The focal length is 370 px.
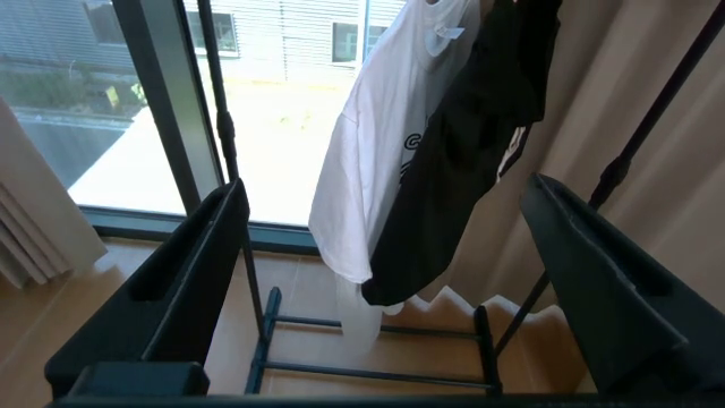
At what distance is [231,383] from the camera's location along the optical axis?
112.8 cm

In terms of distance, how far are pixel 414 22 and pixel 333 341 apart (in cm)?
107.5

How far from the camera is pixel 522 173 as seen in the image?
3.173ft

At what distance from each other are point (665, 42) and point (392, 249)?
682mm

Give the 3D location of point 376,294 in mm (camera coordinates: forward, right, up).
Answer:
(641, 29, -159)

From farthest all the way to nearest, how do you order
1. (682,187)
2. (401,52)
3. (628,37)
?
(682,187) → (628,37) → (401,52)

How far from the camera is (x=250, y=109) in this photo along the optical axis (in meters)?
1.21

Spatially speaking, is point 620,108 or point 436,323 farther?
point 436,323

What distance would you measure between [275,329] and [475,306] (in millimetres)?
741

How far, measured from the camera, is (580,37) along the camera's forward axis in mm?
727

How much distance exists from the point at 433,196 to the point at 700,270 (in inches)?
45.03

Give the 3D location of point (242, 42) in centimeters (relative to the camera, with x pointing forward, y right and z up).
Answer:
(105.1, -33.5, 46.0)

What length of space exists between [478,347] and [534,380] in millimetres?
195

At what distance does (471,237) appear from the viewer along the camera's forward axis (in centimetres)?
118.0

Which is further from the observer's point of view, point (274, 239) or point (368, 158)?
point (274, 239)

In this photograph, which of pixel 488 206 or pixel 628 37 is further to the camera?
pixel 488 206

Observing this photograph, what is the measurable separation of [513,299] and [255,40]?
1.23 meters

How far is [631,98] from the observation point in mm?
801

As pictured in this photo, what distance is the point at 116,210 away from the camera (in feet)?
5.51

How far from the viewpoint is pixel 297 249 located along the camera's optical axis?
1.54m

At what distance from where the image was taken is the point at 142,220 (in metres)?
1.69

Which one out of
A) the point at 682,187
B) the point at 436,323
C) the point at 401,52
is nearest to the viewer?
the point at 401,52

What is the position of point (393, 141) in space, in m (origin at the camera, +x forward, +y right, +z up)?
(0.554, 0.050, 0.093)
